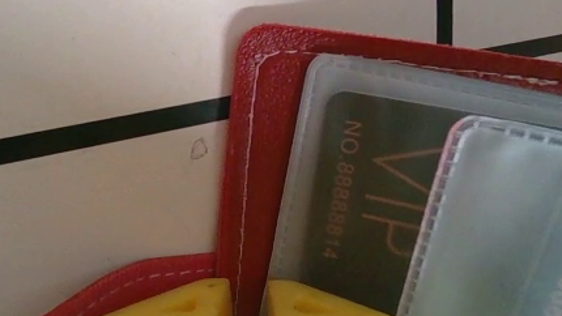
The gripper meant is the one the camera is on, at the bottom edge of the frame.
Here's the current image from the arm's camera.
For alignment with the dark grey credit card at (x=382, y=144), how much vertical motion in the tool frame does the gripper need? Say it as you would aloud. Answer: up by three centimetres
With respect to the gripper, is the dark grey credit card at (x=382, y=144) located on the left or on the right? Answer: right
